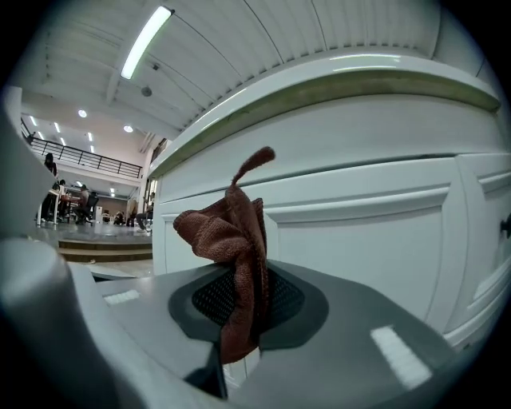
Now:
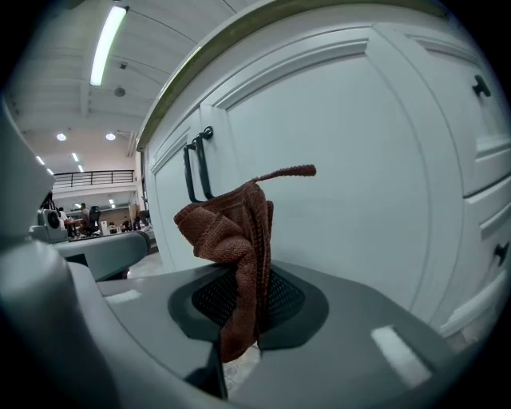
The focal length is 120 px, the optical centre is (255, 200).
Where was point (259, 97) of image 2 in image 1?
[324, 235]
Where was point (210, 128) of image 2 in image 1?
hidden
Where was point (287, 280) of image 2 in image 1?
on the gripper
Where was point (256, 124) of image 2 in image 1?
[311, 267]
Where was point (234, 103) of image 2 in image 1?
[289, 222]
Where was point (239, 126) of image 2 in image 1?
[290, 257]
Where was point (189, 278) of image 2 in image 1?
on the gripper
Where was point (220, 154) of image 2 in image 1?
hidden
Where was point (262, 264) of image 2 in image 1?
on the gripper
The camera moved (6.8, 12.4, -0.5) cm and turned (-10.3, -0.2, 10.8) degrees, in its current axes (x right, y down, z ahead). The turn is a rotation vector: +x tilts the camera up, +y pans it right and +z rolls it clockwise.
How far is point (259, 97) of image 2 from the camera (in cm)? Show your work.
In image 1: (324, 235)
Lens distortion: too large to triangulate
Estimated depth ≈ 11.8 cm
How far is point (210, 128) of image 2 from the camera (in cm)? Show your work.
In image 1: hidden, so can't triangulate
Estimated depth ≈ 15.0 cm
